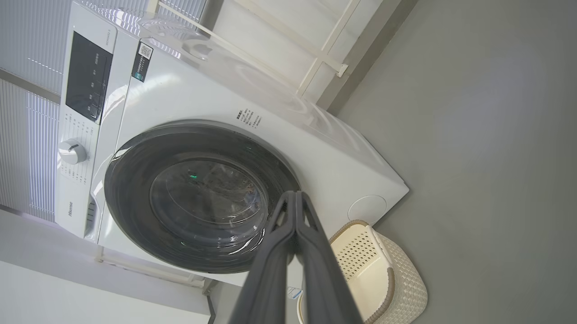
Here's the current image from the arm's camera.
### Tell me: the spot at pixel (x=356, y=258) or the spot at pixel (x=197, y=123), which is nearer the camera?
A: the spot at pixel (x=356, y=258)
B: the spot at pixel (x=197, y=123)
B

### Is the spot at pixel (x=264, y=15) or is the spot at pixel (x=208, y=240) the farther one from the camera?
A: the spot at pixel (x=264, y=15)
B: the spot at pixel (x=208, y=240)
A

### Please identify which of the spot at pixel (x=146, y=266) and the spot at pixel (x=247, y=88) is nearest the camera.
A: the spot at pixel (x=247, y=88)
B: the spot at pixel (x=146, y=266)
A

### How far is the spot at pixel (x=507, y=304) from me, looking through this camera?
A: 158 millimeters
B: 614 millimeters
C: 80 millimeters
D: 312 millimeters
D

